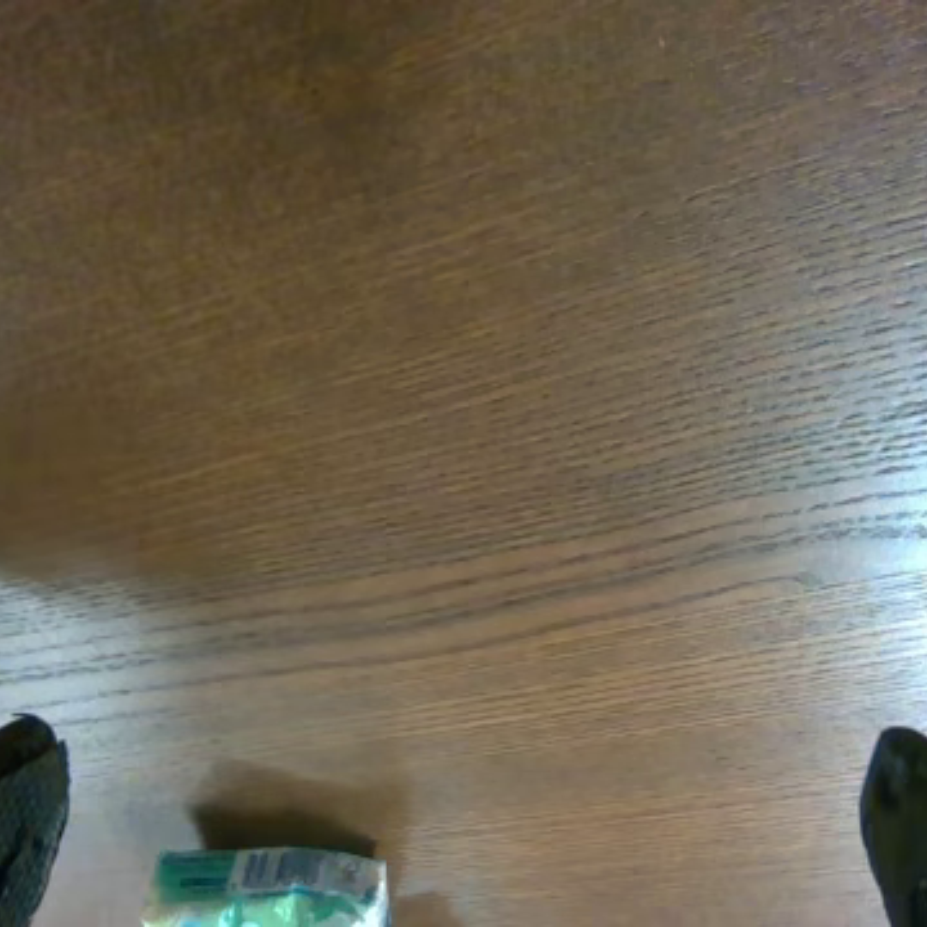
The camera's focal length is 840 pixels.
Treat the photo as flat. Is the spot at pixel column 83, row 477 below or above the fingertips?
above
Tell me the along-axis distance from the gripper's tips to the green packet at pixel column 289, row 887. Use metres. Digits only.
0.103
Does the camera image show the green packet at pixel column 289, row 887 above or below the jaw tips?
below
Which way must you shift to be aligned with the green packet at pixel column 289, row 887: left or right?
left
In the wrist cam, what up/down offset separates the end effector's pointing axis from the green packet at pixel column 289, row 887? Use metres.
down: 0.151
